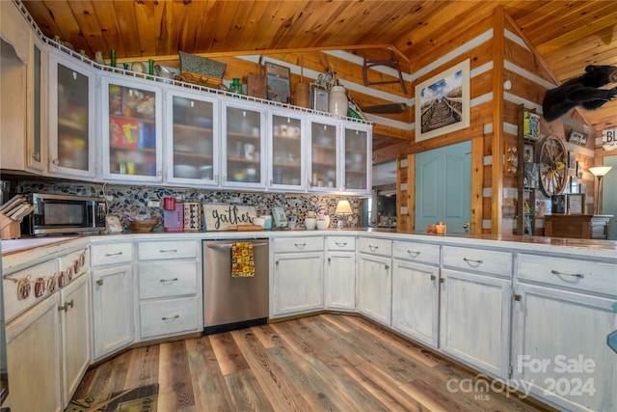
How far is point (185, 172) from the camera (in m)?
2.520
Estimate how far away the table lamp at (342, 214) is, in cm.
327.5
